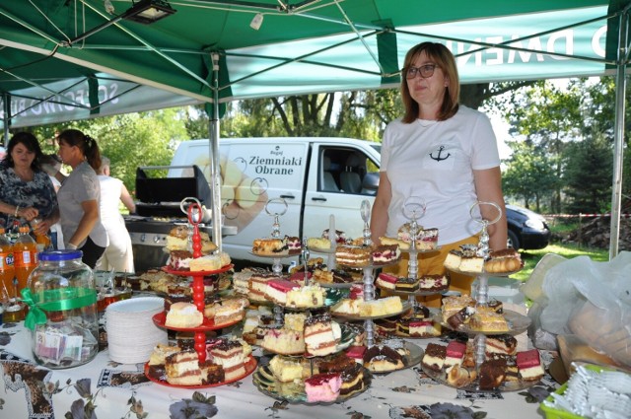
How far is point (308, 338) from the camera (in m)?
1.630
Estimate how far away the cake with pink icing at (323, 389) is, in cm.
140.7
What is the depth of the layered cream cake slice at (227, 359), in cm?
165.0
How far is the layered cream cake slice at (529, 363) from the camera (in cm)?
159.5
